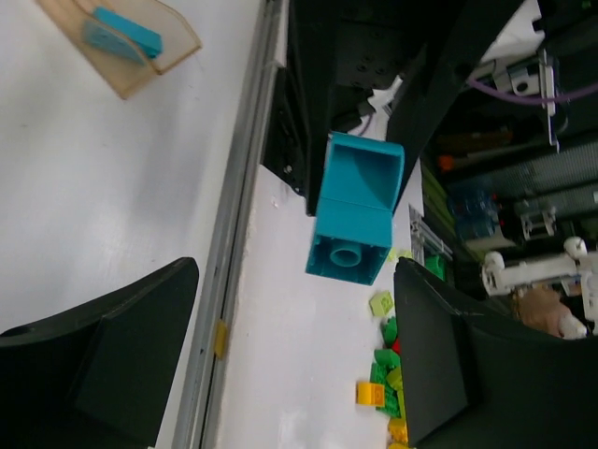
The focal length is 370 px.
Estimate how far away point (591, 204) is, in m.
4.054
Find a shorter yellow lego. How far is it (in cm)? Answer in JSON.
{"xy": [370, 393], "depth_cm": 56.0}
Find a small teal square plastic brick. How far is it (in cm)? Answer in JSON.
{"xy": [351, 242], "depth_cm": 15.5}
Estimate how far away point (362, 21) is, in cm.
16.0
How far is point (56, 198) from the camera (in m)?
0.295
